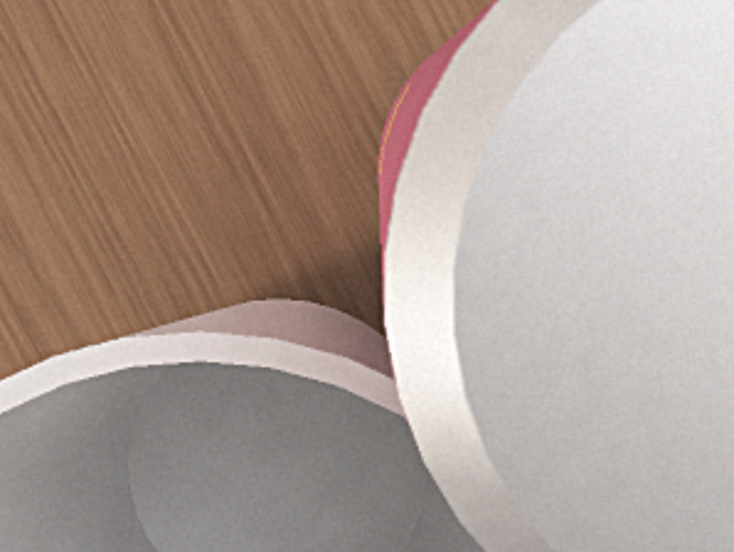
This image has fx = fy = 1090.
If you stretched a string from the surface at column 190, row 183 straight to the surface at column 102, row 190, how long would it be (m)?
0.016 m
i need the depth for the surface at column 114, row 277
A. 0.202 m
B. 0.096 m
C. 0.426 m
A
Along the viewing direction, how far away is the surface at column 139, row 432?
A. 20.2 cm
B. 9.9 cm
A
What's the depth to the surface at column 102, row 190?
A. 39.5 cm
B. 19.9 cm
B
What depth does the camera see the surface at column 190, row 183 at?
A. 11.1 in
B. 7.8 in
B
